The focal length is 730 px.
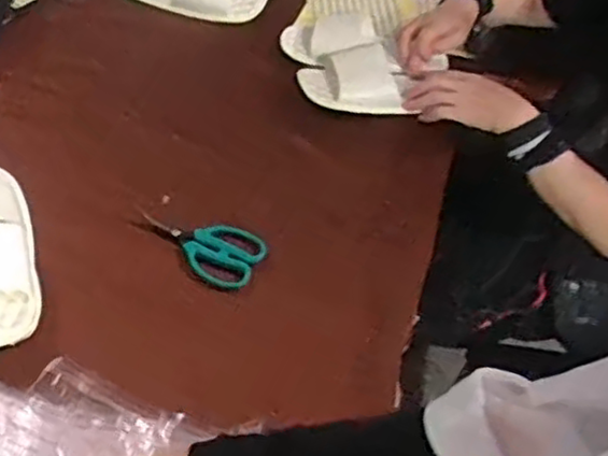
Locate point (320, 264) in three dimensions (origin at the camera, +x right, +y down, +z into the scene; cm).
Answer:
(1.7, 4.2, 86.0)

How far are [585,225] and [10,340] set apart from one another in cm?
77.5

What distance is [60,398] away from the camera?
591 millimetres

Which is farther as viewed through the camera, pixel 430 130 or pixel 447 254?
pixel 447 254

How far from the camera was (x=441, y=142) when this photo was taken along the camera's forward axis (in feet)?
3.455

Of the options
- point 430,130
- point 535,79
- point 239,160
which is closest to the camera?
point 239,160

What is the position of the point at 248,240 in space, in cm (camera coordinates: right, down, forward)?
(-6.6, 1.4, 84.3)

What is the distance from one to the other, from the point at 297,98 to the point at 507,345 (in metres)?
0.572

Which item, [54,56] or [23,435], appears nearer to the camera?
[23,435]

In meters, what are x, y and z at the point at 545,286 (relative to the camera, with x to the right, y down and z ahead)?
(0.373, 0.093, 1.210)

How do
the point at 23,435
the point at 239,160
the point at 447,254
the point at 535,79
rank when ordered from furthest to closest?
the point at 535,79
the point at 447,254
the point at 239,160
the point at 23,435

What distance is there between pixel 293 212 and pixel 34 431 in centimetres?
42.8

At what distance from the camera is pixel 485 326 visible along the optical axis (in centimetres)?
126.2

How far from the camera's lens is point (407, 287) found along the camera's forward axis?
86.2cm

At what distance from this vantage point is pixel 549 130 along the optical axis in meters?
1.029

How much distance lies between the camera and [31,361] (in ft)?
2.249

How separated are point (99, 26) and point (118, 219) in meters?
0.403

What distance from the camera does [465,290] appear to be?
1.223 metres

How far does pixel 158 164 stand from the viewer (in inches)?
35.48

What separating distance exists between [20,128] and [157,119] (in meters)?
0.181

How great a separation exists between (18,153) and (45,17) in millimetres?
314

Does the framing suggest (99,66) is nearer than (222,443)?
No

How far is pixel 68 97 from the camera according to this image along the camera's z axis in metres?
0.974
